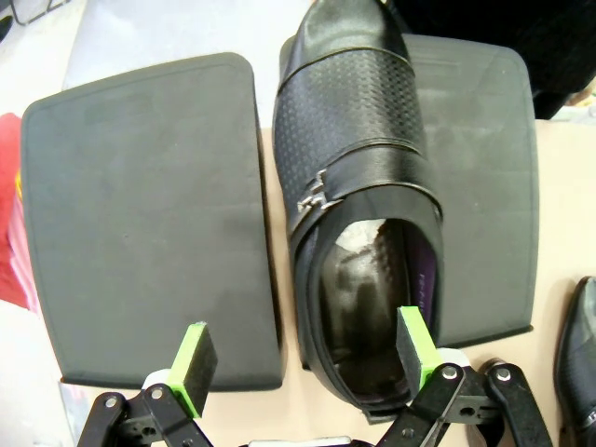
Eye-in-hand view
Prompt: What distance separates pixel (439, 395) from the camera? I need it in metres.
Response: It's about 0.081 metres away.

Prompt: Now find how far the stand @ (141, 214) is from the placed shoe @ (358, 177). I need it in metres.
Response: Best guess: 0.161 metres.

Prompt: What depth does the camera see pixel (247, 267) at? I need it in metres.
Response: Approximately 0.231 metres.

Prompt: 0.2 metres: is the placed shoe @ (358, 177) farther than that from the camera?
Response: No

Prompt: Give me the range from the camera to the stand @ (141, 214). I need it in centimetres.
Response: 22.4 centimetres, roughly.

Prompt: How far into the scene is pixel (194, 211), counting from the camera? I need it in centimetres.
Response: 22.5 centimetres, roughly.

